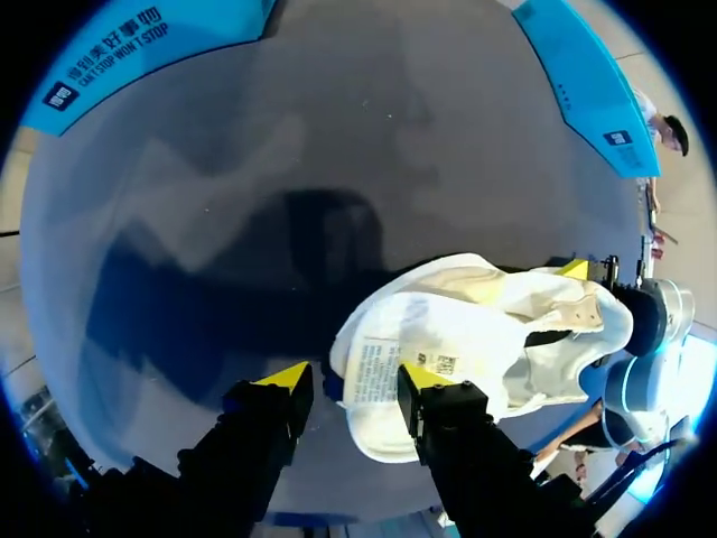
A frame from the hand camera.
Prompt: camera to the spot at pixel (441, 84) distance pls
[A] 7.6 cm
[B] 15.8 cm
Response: B

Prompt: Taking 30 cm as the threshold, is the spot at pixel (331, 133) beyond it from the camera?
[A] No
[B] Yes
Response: A

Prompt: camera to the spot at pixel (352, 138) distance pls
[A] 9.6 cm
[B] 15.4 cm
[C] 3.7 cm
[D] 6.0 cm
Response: B

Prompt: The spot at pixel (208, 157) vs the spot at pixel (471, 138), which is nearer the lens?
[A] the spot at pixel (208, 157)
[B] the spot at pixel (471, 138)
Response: A

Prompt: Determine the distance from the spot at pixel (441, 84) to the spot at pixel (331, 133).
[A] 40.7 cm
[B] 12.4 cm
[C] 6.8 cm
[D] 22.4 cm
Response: B

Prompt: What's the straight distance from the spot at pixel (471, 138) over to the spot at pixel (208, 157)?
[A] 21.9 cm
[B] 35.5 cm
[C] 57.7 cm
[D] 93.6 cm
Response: A

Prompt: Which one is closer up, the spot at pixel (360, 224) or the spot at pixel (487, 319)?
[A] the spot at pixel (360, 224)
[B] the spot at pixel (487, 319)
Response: B

